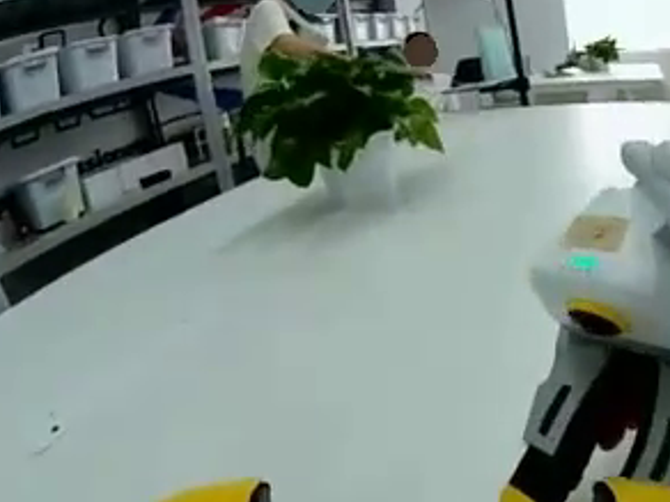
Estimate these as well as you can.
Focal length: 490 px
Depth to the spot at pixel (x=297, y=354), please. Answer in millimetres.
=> 450 millimetres
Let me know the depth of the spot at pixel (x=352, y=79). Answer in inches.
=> 31.3 inches
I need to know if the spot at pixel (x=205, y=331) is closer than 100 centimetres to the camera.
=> Yes
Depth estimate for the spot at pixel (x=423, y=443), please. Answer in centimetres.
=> 30.0 centimetres
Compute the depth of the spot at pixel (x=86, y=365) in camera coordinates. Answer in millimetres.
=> 538 millimetres
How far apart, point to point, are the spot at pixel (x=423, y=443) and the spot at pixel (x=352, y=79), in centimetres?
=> 64.9 centimetres
